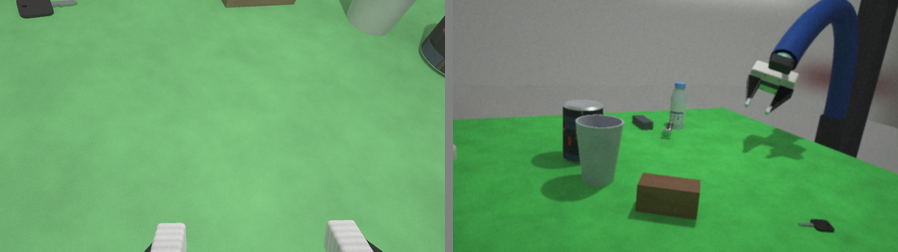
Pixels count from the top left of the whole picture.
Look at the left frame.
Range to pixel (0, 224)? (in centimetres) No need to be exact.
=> Somewhere near 18 centimetres.
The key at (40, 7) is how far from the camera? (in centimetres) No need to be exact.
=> I'd estimate 30 centimetres.
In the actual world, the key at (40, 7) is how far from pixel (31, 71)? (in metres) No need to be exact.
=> Estimated: 0.08 metres.
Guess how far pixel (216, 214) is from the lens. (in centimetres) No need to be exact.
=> 21 centimetres from the camera.
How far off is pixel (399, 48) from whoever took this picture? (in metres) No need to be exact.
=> Roughly 0.37 metres.
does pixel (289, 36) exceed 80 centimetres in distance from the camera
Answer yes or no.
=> no
